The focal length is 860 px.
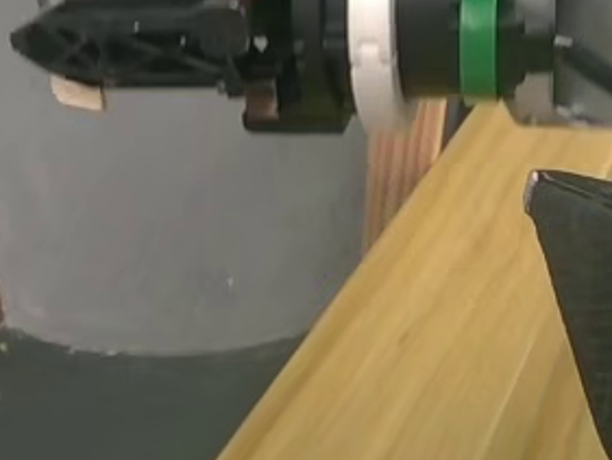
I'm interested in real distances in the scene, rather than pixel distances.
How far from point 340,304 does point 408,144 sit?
0.143m

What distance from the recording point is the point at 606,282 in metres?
0.096

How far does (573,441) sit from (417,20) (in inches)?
10.25

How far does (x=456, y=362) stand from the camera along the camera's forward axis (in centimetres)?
44.0

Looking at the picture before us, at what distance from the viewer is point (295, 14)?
215 mm

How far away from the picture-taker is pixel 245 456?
0.393 meters

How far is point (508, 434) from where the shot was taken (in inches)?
16.08

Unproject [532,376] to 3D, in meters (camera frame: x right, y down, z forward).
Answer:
(0.105, 0.068, 0.435)

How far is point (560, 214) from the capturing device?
10.5 cm

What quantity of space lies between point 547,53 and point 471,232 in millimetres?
310

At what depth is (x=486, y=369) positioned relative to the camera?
17.21 inches

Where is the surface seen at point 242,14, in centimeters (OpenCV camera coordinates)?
(-1.5, -5.2, 20.3)

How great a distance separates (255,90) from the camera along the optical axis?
0.726ft

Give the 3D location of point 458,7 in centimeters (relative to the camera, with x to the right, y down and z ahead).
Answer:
(3.6, -5.3, 20.5)

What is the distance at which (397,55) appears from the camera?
213mm

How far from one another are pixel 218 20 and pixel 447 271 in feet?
1.016
